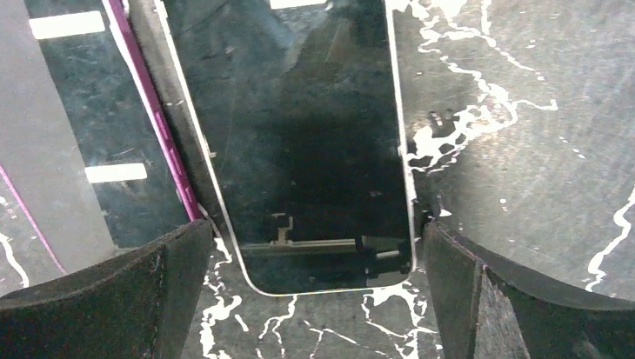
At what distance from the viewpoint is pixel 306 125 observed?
13.6 cm

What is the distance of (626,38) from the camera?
0.112 metres

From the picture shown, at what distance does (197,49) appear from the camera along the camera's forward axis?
13.0 centimetres

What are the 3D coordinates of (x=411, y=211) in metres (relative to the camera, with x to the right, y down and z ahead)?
(0.037, 0.013, 0.147)

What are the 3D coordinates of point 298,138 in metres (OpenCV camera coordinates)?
(-0.007, -0.015, 0.138)

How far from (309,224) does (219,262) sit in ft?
0.159

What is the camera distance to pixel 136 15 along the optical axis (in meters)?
0.127

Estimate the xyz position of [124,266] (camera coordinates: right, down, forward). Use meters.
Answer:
(-0.048, 0.022, 0.095)

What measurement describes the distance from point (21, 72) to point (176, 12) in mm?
65

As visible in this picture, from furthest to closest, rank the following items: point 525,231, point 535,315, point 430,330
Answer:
1. point 430,330
2. point 525,231
3. point 535,315

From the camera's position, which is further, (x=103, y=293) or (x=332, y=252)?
(x=332, y=252)

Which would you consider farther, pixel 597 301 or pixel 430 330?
pixel 430 330

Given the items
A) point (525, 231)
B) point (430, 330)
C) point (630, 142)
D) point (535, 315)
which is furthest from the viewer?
point (430, 330)

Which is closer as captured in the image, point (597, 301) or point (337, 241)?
point (597, 301)

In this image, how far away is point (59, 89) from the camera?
14.1 centimetres

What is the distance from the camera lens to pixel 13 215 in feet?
0.575

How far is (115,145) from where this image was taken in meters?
0.147

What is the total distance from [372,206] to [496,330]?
7.2 centimetres

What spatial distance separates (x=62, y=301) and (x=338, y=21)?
0.341 feet

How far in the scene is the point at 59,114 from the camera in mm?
147

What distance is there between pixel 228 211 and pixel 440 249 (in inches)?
3.30

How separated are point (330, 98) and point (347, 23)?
0.025 m

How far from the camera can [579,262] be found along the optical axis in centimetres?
14.8
